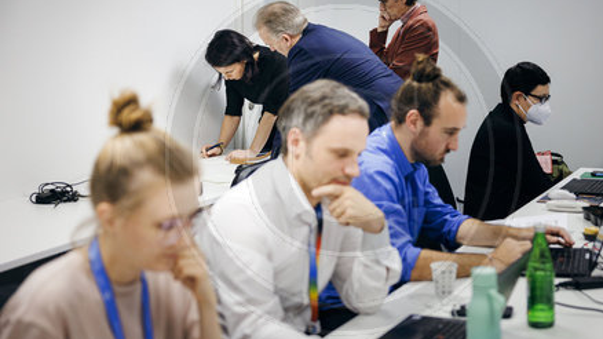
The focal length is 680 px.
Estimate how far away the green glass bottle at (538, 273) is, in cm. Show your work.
Edge pixels: (540, 229), (540, 328)
Actual size ≈ 18.8 cm
Apparent size = 328 − 229 = 99 px
Depth = focal length × actual size / apparent size = 680 × 18.8 / 99 = 129.1 cm
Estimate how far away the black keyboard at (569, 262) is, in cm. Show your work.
Edge pixels: (552, 262), (595, 263)
Actual size ≈ 10.6 cm
Apparent size = √((595 − 552)² + (263 − 262)²) = 43 px
Depth = focal length × actual size / apparent size = 680 × 10.6 / 43 = 167.6 cm
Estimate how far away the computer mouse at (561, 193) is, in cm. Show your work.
Edge pixels: (547, 196), (576, 196)
Actual size ≈ 10.9 cm
Apparent size = 576 − 547 = 29 px
Depth = focal length × actual size / apparent size = 680 × 10.9 / 29 = 255.6 cm
